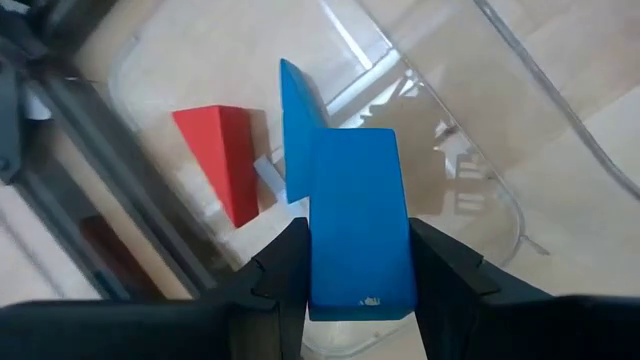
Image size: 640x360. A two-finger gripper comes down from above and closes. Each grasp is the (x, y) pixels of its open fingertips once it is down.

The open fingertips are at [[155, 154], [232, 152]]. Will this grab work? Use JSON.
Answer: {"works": false, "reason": "finger_hits_object"}

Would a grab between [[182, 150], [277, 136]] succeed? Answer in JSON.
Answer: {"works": true}

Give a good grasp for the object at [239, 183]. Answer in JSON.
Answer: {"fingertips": [[191, 159], [273, 154]]}

